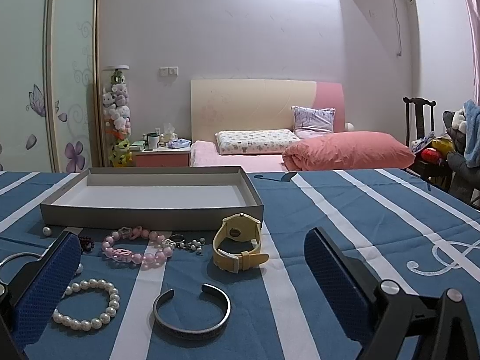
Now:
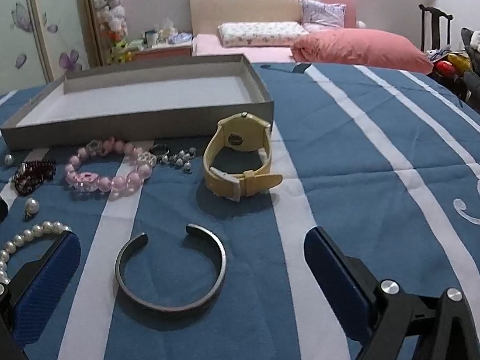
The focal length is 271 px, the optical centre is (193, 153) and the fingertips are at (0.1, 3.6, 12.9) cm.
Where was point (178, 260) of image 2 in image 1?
[197, 307]
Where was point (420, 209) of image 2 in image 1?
[376, 272]
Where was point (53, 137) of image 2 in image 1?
[85, 219]
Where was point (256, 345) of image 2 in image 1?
[255, 355]
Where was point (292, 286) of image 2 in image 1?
[277, 321]
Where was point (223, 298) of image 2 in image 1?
[229, 329]
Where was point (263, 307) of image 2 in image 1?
[257, 333]
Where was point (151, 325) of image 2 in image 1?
[180, 345]
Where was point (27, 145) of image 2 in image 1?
[61, 222]
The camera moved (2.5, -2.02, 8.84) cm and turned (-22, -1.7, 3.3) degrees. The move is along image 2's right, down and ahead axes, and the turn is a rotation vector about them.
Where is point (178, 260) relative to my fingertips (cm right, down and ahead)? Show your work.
Match in image 1: (197, 307)
Lens distortion: too large to triangulate
Estimated depth ≈ 16.0 cm
Right of the camera ≈ -0.9 cm
Down from the camera ≈ 6.7 cm
Offset = (right, down, depth) - fingertips = (-0.9, 6.7, 16.0) - (0.1, 3.6, 12.9) = (-1.0, 3.1, 3.1) cm
If I closed now, would that point be between the fingertips? no
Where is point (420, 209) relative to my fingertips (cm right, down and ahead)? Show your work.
Match in image 1: (376, 272)
Lens distortion: too large to triangulate
Estimated depth ≈ 16.0 cm
Right of the camera ≈ 18.8 cm
Down from the camera ≈ 4.6 cm
Offset = (right, down, depth) - fingertips = (18.8, 4.6, 16.0) - (0.1, 3.6, 12.9) = (18.7, 1.0, 3.1) cm
If I closed now, would that point be between the fingertips? no
